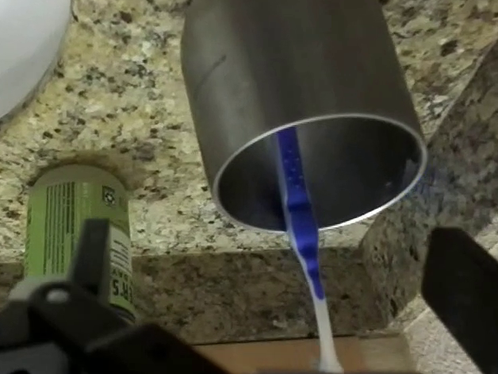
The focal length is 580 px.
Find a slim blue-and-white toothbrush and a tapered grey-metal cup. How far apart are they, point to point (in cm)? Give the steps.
Slim blue-and-white toothbrush: at (300, 206), depth ≈ 24.7 cm
Tapered grey-metal cup: at (285, 39), depth ≈ 22.7 cm
Offset in the image plane ≈ 6.7 cm
Depth offset = 24.7 − 22.7 = 2.0 cm
Total distance = √(offset in the image plane² + depth offset²) = √(6.7² + 2.0²) = 7.0 cm
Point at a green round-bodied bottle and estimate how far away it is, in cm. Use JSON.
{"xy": [55, 221], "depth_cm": 36.3}
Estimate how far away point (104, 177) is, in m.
0.393
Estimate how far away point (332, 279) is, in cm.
52.2
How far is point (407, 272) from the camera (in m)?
0.457
